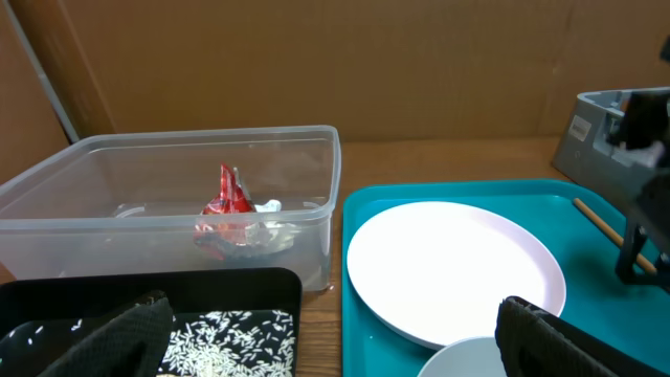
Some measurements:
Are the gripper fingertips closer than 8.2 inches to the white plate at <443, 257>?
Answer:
no
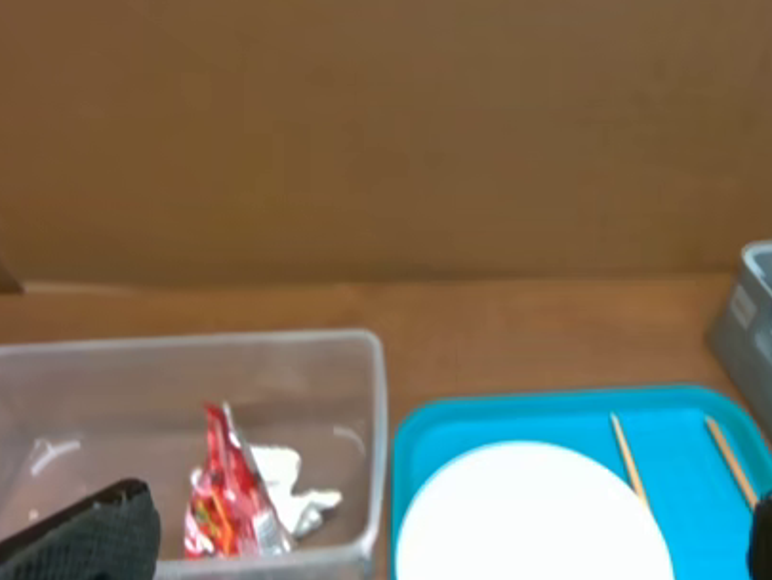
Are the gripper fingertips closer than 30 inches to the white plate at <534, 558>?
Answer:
yes
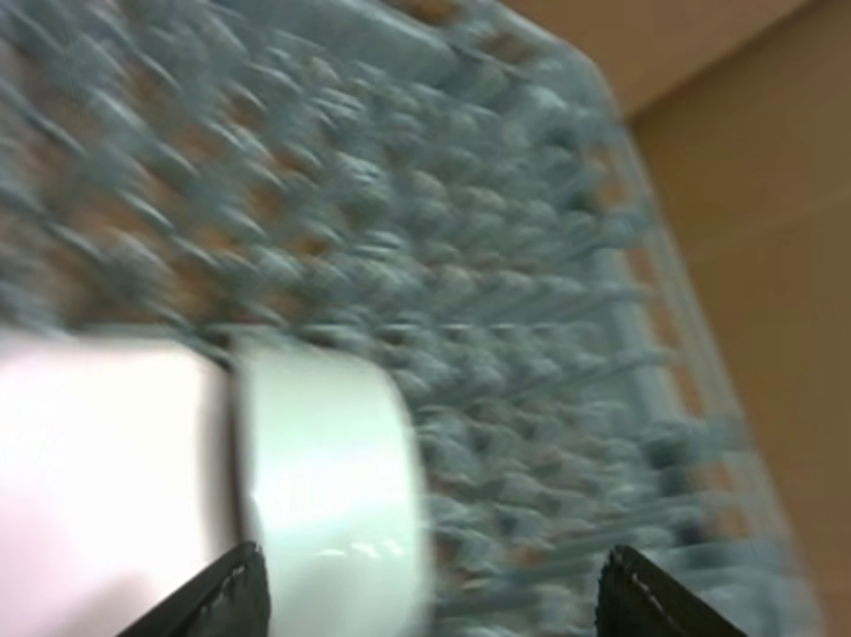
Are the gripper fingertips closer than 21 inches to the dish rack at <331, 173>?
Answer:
yes
